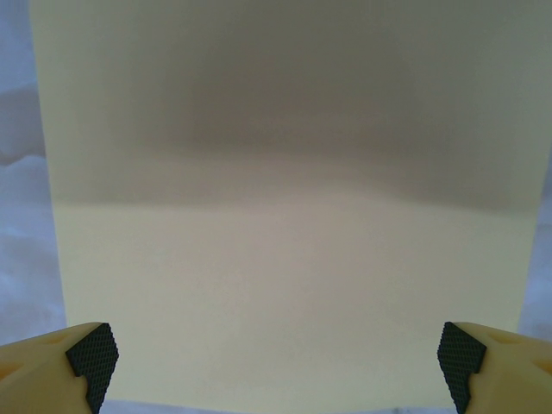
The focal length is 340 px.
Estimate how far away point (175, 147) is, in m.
0.127
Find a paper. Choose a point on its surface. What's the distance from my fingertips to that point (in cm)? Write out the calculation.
Where the fingertips would meet: pixel (278, 338), depth ~ 9.3 cm
Paper: pixel (297, 185), depth ~ 13.2 cm
Ahead = object depth - fingertip depth = 13.2 - 9.3 = 3.9 cm
Right of the fingertips ~ 0.8 cm
Down from the fingertips ~ -4.5 cm
Distance = sqrt(ahead**2 + right**2 + down**2) = sqrt(3.9**2 + 0.8**2 + (-4.5)**2) = 6.0 cm
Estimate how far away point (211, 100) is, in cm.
12.2
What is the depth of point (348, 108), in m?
0.124
